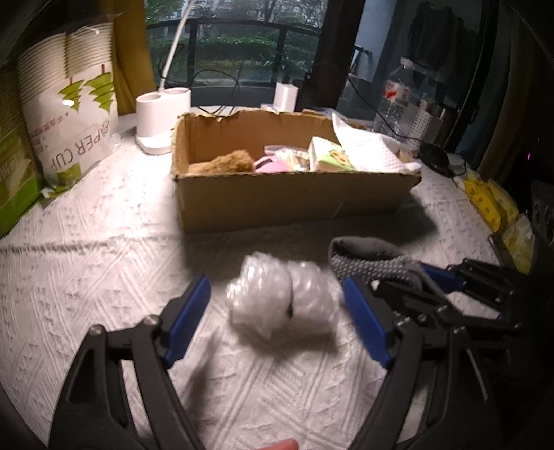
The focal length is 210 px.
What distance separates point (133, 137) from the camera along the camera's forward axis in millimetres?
276

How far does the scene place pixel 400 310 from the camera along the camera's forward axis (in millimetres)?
112

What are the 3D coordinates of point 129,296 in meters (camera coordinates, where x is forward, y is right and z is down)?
(0.125, -0.109, 0.055)

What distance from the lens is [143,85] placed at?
29.2cm

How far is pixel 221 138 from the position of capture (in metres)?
0.232

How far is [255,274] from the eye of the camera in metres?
0.119

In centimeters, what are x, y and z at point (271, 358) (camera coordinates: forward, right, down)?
(12.0, -0.2, 8.9)

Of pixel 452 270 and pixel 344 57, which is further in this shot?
pixel 344 57

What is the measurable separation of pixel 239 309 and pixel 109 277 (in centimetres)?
11.5

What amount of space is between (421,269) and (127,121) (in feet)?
1.614

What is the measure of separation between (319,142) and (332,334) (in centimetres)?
18.2

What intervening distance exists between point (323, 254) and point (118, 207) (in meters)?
0.213

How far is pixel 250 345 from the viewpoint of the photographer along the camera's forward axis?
0.124m

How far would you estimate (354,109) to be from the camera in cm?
189.5

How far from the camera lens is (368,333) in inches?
3.06

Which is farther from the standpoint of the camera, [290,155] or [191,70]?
[191,70]

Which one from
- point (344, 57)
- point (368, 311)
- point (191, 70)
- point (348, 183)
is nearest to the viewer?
point (368, 311)

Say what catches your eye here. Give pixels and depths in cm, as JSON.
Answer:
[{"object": "cardboard box", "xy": [287, 201], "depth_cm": 17.0}]
